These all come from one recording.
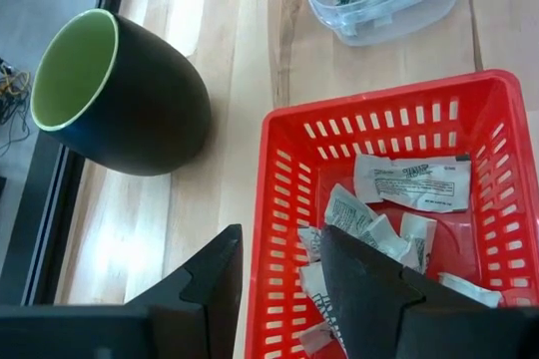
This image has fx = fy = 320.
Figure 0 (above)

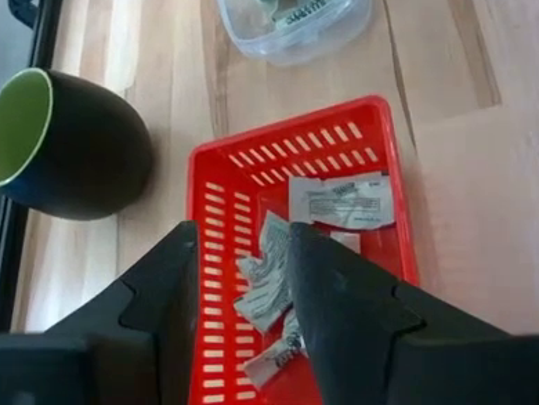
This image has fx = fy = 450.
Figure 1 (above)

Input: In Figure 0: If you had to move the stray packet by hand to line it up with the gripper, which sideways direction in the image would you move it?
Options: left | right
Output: left
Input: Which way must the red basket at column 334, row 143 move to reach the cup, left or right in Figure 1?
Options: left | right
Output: left
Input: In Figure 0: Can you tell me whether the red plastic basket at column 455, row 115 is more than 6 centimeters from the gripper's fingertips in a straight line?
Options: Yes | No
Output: Yes
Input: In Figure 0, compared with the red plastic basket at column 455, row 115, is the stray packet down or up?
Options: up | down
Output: down
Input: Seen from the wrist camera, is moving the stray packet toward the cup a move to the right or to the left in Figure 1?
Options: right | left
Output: left
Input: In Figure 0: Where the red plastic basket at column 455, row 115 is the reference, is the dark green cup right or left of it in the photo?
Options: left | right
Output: left
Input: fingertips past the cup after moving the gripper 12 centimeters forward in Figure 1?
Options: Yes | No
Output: No
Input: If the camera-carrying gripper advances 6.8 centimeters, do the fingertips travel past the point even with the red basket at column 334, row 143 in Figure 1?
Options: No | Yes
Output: No
